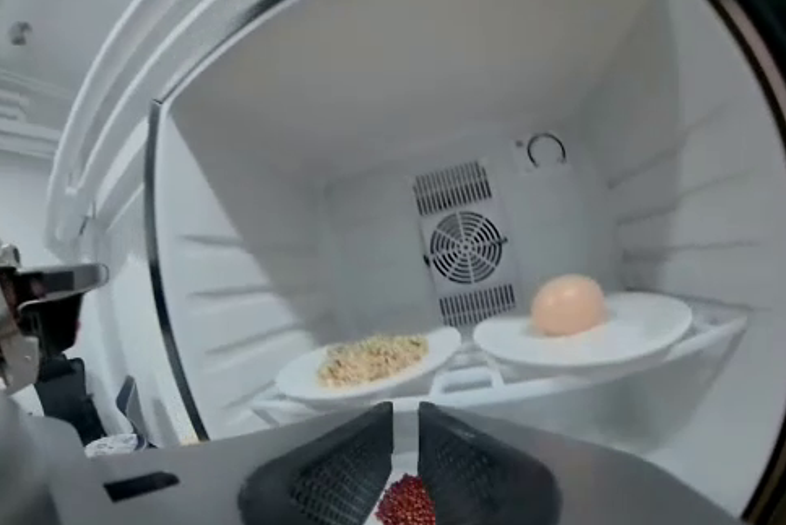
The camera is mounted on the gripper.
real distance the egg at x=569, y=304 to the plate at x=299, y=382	195 mm.
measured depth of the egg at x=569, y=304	151 mm.
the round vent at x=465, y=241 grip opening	83 mm.
